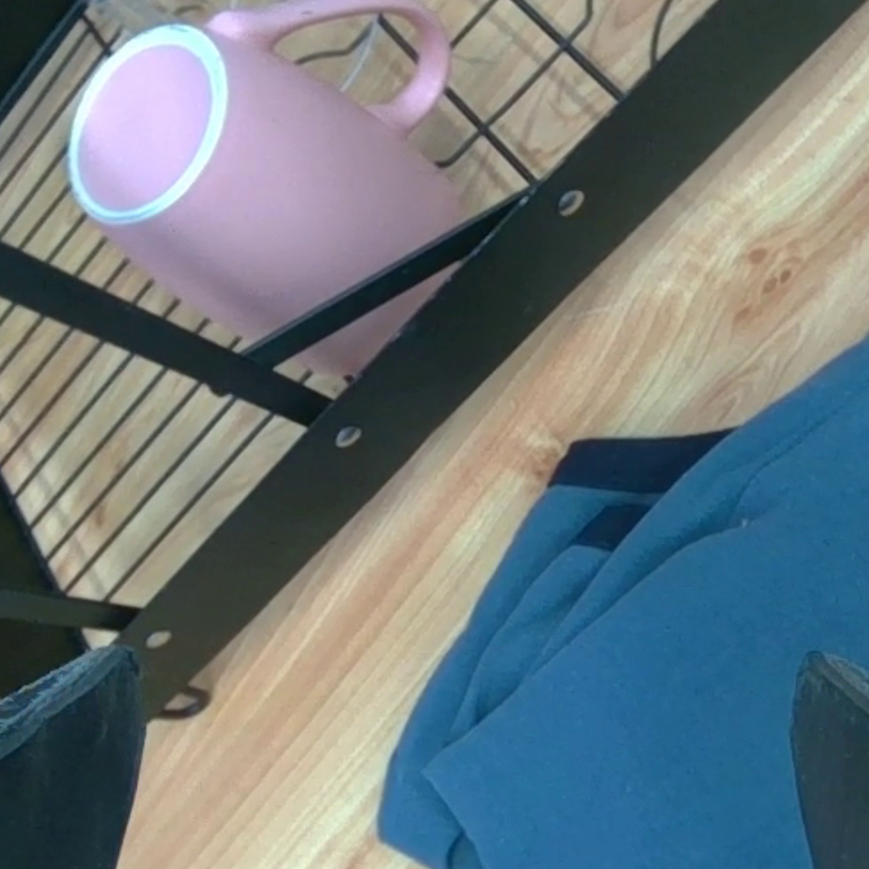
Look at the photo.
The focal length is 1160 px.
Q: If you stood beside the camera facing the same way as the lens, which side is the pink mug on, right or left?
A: left
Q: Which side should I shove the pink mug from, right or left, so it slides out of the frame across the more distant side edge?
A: left
